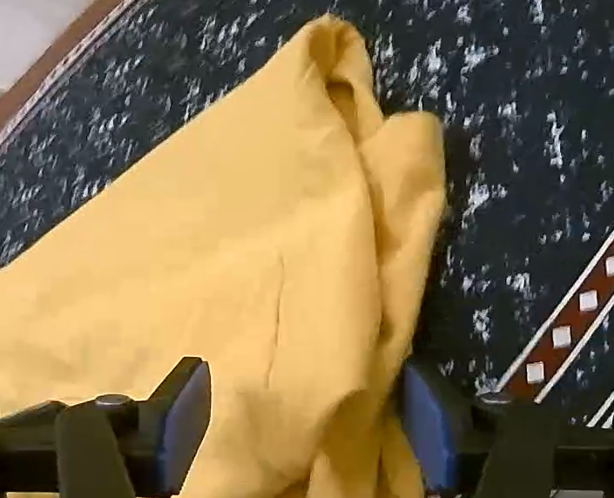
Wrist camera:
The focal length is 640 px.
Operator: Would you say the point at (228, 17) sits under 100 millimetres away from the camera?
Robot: No.
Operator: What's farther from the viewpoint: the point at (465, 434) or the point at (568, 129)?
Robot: The point at (568, 129).
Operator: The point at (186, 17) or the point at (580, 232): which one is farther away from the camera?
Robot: The point at (186, 17).
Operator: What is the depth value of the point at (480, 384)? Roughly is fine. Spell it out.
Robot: One hundred forty-two millimetres.
